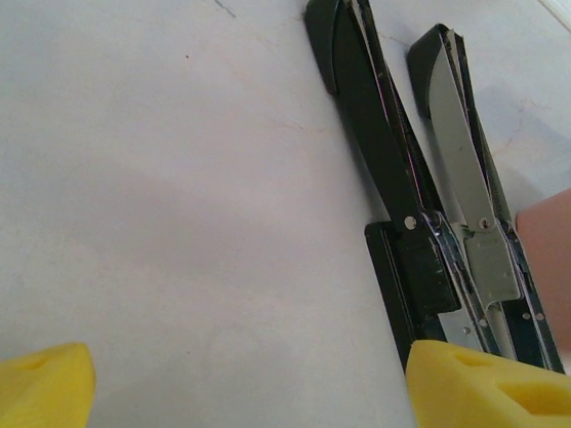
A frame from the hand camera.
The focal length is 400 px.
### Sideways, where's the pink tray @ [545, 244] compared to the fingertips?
19.0 centimetres to the right.

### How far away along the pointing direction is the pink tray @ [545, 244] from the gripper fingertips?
15.3 centimetres.

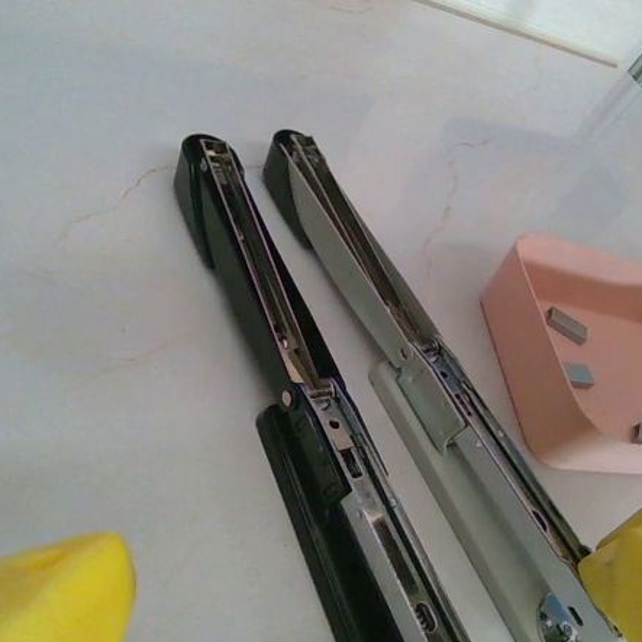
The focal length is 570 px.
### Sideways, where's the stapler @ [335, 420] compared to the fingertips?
1.3 centimetres to the left.

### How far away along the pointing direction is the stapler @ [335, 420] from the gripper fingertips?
10.9 centimetres.

